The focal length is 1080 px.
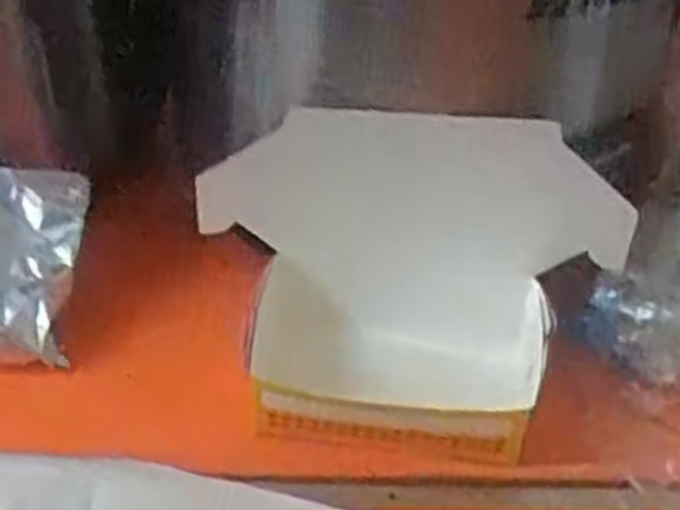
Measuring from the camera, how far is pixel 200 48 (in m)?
0.690

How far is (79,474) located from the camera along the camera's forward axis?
0.640 metres

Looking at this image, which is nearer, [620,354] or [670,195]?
[620,354]

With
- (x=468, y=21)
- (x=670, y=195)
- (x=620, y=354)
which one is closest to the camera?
(x=468, y=21)

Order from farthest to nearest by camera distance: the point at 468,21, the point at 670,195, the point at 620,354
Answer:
the point at 670,195 > the point at 620,354 > the point at 468,21

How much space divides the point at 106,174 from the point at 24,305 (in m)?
0.131

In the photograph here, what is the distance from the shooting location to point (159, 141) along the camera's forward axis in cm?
76.3

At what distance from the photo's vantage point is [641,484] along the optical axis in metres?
0.681

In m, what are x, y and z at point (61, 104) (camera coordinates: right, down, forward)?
(-0.199, -0.108, 0.763)

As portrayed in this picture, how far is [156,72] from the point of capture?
720mm

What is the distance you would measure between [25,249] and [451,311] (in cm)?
28.8

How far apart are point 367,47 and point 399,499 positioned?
11.12 inches

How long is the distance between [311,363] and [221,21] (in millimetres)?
246

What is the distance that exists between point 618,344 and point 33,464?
37.1 centimetres

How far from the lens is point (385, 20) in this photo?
64.2 cm

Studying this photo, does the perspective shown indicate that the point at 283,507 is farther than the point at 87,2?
No

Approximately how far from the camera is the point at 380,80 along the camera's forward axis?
27.49 inches

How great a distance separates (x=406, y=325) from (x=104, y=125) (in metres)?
0.259

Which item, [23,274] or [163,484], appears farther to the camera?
[23,274]

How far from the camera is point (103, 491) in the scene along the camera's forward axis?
63.9 cm

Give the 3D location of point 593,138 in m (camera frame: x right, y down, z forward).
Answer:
(0.164, -0.075, 0.705)

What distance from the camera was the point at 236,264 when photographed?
73.3cm

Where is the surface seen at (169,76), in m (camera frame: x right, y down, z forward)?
(-0.115, -0.120, 0.720)
